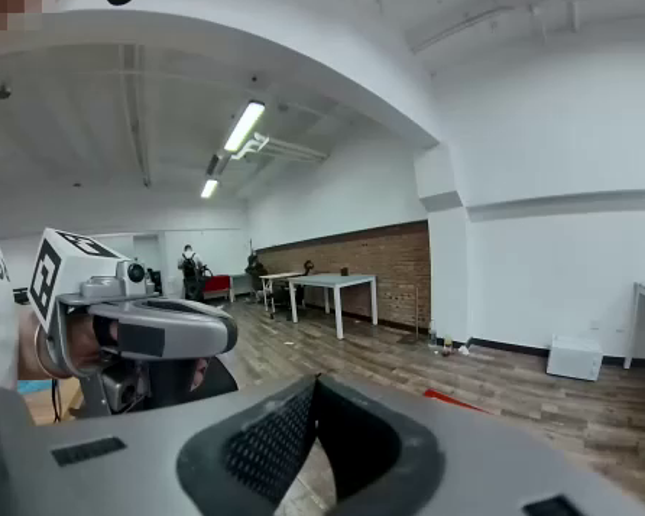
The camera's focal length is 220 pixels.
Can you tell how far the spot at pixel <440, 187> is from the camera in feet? 6.4
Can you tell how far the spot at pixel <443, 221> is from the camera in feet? 6.9
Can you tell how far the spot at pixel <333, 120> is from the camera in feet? 9.9
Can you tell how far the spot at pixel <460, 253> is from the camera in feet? 6.5
